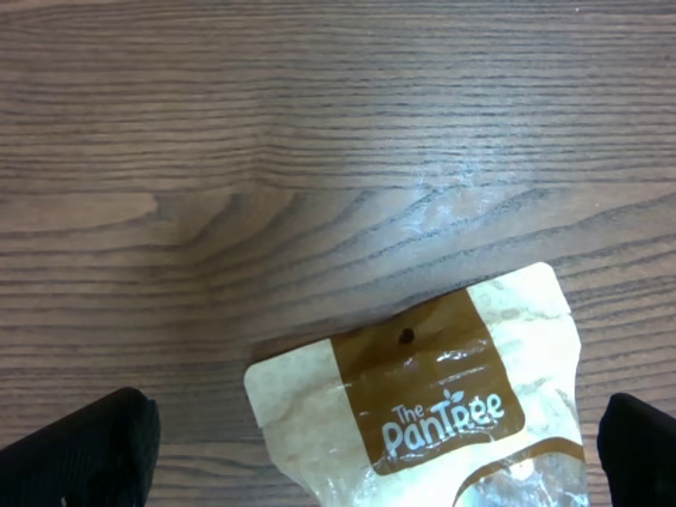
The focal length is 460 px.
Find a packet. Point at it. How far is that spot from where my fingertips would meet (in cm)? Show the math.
Where the fingertips would meet: at (364, 416), depth ≈ 9.5 cm
Packet: at (416, 413), depth ≈ 20.0 cm
Forward = object depth - fingertip depth = 20.0 - 9.5 = 10.5 cm
Right of the fingertips ≈ 2.2 cm
Down from the fingertips ≈ 3.5 cm
Straight-line distance = √(forward² + right² + down²) = √(10.5² + 2.2² + 3.5²) = 11.3 cm
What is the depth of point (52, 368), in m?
0.219
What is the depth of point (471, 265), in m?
0.221
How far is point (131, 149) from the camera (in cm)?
21.3
